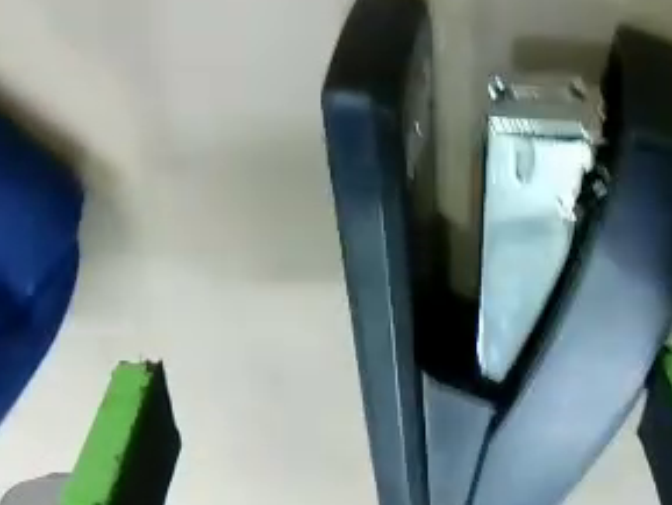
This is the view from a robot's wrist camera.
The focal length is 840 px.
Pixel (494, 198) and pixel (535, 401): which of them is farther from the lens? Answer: The farther one is pixel (535, 401).
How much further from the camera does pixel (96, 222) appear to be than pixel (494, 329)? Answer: By about 1.8 inches.
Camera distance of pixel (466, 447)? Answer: It's about 6.2 inches away.
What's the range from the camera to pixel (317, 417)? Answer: It's about 8.3 inches away.
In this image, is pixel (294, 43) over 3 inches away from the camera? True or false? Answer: true
